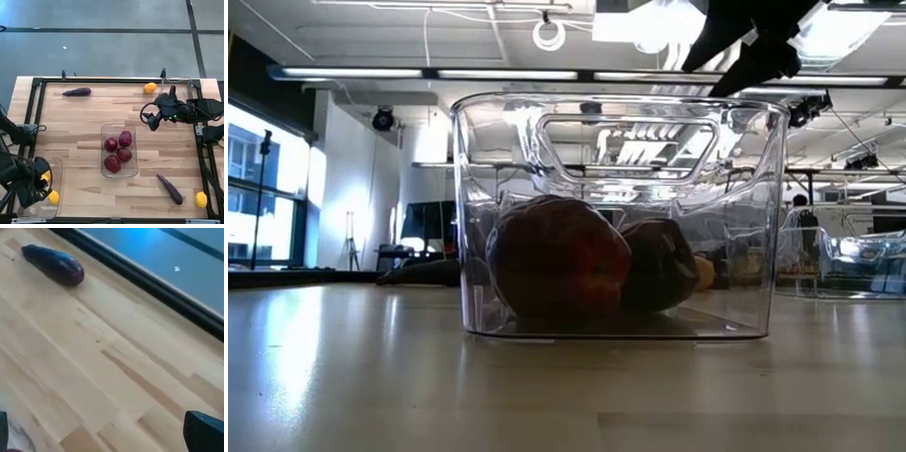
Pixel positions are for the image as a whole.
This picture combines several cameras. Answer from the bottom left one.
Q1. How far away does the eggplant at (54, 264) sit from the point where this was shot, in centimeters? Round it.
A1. Its depth is about 50 centimeters.

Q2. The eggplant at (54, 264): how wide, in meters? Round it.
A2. It measures about 0.05 meters.

